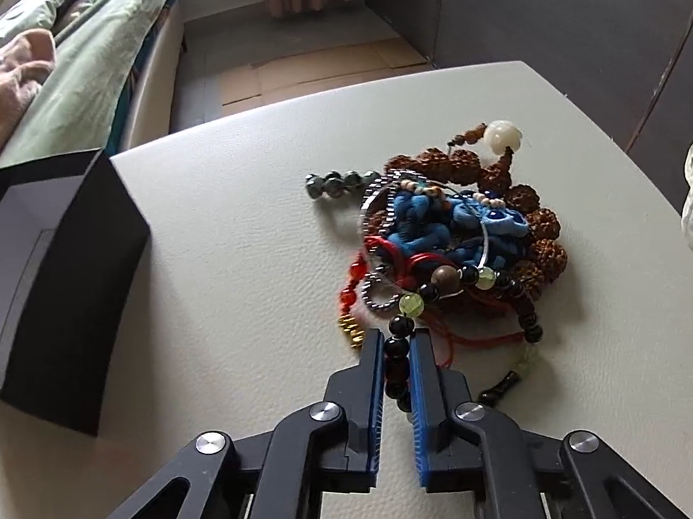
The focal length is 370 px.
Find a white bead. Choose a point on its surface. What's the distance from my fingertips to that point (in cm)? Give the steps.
Where the fingertips would meet: at (392, 340), depth ≈ 13.1 cm
White bead: at (502, 134), depth ≈ 16.8 cm
Forward = object depth − fingertip depth = 16.8 − 13.1 = 3.7 cm
Right of the fingertips ≈ 5.3 cm
Down from the fingertips ≈ -8.8 cm
Total distance = √(forward² + right² + down²) = √(3.7² + 5.3² + (-8.8)²) = 10.9 cm
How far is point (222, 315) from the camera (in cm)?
14.6
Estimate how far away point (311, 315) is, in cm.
15.0
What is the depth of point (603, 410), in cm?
12.6
